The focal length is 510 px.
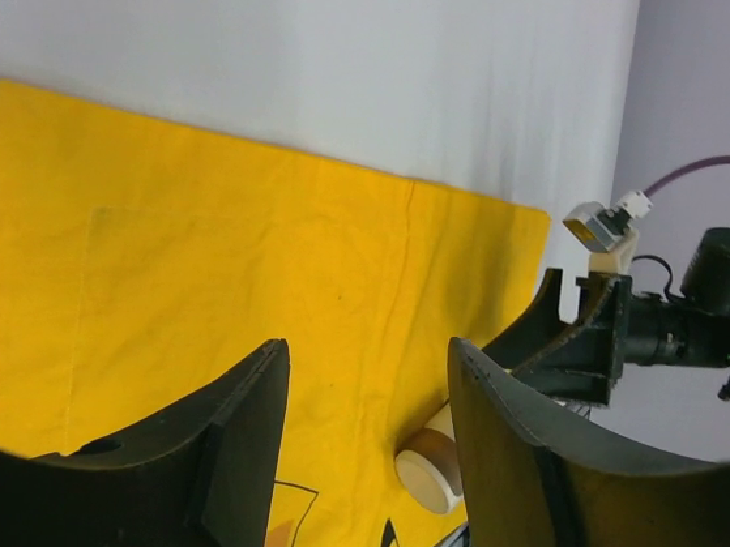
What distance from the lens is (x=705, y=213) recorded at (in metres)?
0.714

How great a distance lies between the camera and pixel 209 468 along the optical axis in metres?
0.078

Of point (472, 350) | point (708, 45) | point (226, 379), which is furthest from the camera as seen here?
point (708, 45)

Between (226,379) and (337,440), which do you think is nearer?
(226,379)

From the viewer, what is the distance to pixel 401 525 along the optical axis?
50.2cm

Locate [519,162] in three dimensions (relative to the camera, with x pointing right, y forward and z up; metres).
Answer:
(0.156, 0.519, 0.112)

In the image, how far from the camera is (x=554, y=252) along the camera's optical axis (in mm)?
641

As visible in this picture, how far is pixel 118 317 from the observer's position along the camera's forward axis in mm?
247

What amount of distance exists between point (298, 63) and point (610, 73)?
51.5 centimetres

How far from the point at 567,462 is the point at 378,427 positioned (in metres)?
0.384

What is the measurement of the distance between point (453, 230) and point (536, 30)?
214mm

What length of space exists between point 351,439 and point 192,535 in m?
0.351

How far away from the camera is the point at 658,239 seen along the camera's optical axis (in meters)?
0.762

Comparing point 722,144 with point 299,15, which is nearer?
point 299,15

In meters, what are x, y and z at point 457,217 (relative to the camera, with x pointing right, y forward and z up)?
(0.082, 0.452, 0.049)

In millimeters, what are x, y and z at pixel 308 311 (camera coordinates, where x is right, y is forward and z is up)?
(-38, 341, -25)

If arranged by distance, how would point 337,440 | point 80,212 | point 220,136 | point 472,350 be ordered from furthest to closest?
point 337,440, point 220,136, point 80,212, point 472,350

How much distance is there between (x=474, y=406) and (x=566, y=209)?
582 millimetres

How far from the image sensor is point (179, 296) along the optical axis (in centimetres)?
26.9

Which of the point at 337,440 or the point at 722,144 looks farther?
the point at 722,144

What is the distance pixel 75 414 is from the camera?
0.241 metres

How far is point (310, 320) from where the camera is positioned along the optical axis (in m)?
0.344

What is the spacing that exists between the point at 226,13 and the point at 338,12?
79 millimetres
